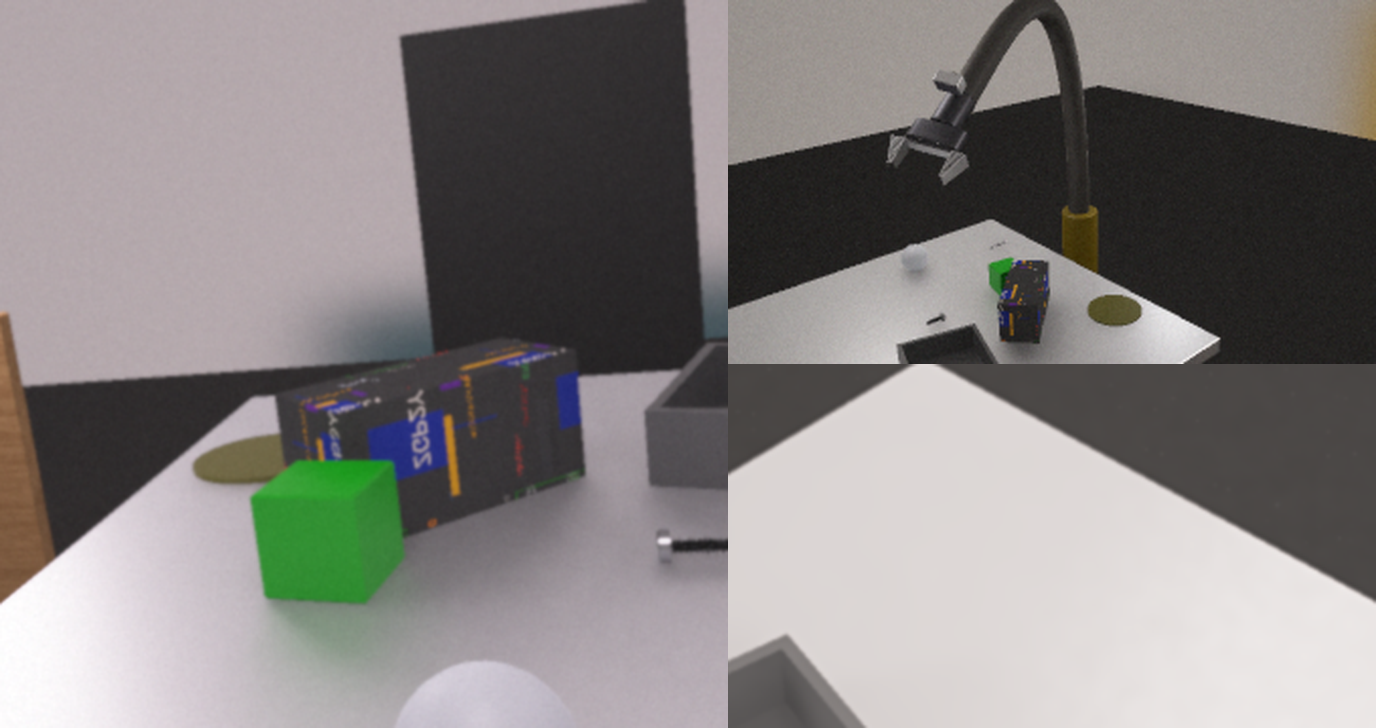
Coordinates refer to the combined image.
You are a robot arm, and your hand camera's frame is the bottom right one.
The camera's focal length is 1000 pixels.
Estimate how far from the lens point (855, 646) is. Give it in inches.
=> Approximately 21.2 in.
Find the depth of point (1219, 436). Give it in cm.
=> Its depth is about 226.9 cm.
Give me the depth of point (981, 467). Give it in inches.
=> I'd estimate 26.0 in.
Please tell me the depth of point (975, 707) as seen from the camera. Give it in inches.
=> The camera is 20.5 in from point (975, 707).
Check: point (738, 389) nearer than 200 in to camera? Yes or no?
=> yes
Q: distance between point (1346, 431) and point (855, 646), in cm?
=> Somewhere around 202.0 cm.
